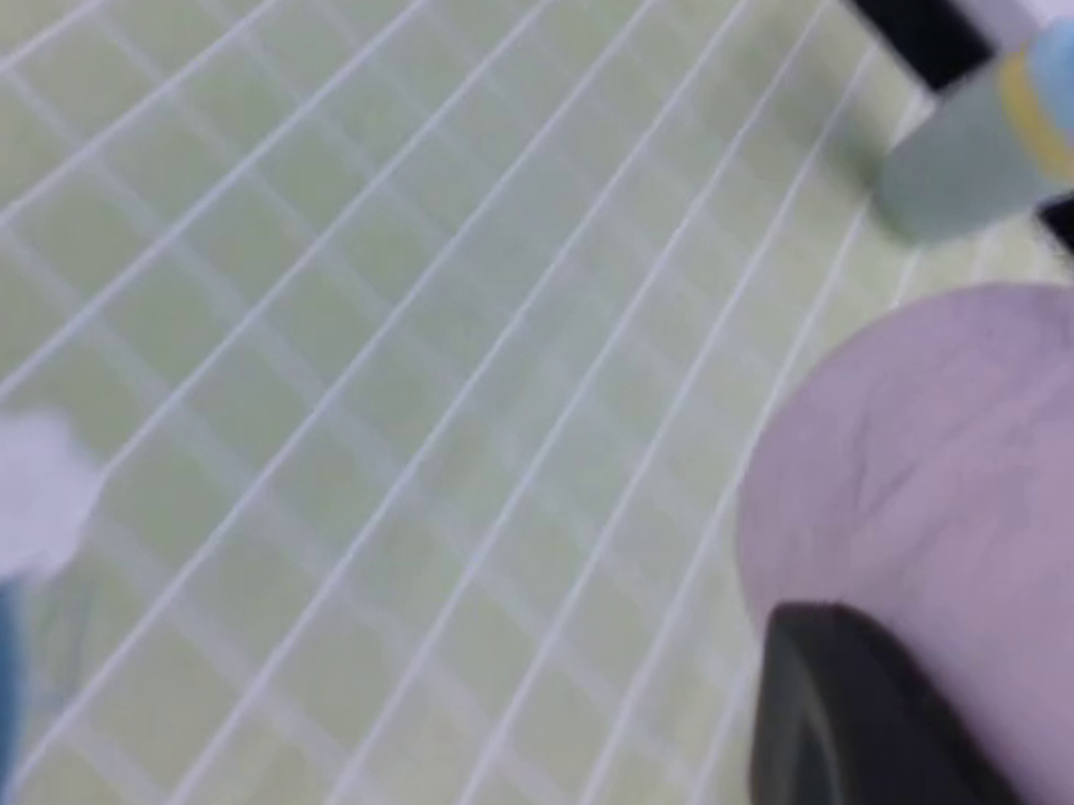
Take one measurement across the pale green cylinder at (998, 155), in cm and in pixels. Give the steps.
Real size ≈ 6.9 cm
Opposite edges: (958, 82), (1027, 209)
Apparent size = sqrt((1027 - 958)^2 + (209 - 82)^2) = 145 px
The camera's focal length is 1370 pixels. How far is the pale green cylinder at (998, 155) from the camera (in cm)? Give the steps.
Depth = focal length * real size / apparent size = 1370 * 6.9 / 145 = 65.2 cm
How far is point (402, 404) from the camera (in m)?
0.458
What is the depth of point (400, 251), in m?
0.491
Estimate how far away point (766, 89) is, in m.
0.679
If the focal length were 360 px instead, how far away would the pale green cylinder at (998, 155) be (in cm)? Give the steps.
Depth = focal length * real size / apparent size = 360 * 6.9 / 145 = 17.1 cm
